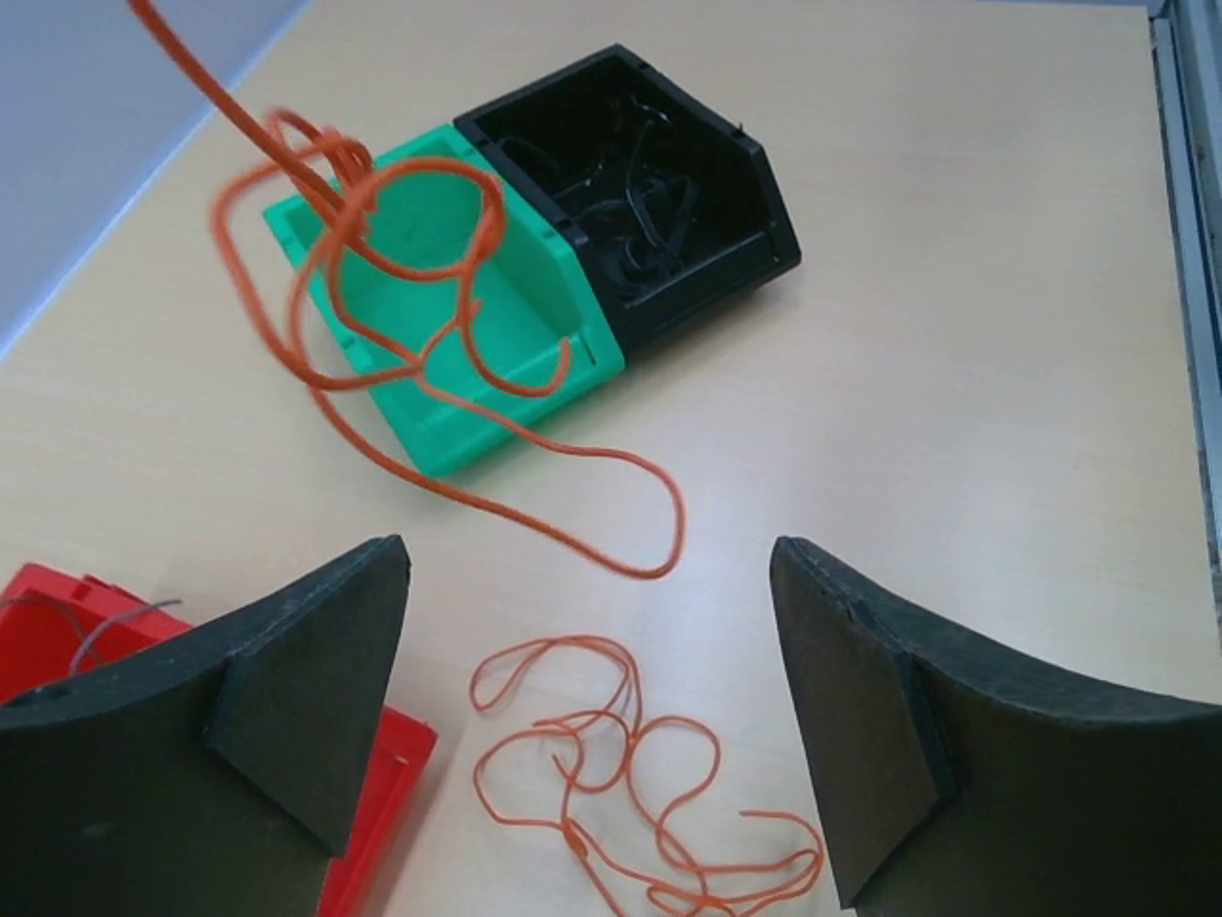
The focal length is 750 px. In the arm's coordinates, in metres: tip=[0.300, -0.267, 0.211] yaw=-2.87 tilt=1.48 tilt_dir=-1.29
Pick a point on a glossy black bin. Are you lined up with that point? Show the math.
Glossy black bin: pixel (659, 191)
Where the gripper would land if it went straight down: (661, 767)
Gap right in the picture ≈ 0.014 m
Gap up in the picture ≈ 0.313 m
Picture right, in the arm's axes = (cos(yaw), sin(yaw)) = (cos(-2.87), sin(-2.87)) = (-0.963, -0.268)
Picture up, in the arm's axes = (-sin(yaw), cos(yaw)) = (0.268, -0.963)
Move = gap right · picture right + gap up · picture up = 0.014 · (-0.963, -0.268) + 0.313 · (0.268, -0.963) = (0.070, -0.305) m
New position = tip + move = (0.300, -0.267) + (0.070, -0.305) = (0.370, -0.572) m
Length of the move = √(0.070² + (-0.305)²) = 0.313 m
Lined up (within 0.02 m)? 0.313 ≥ 0.02, so no
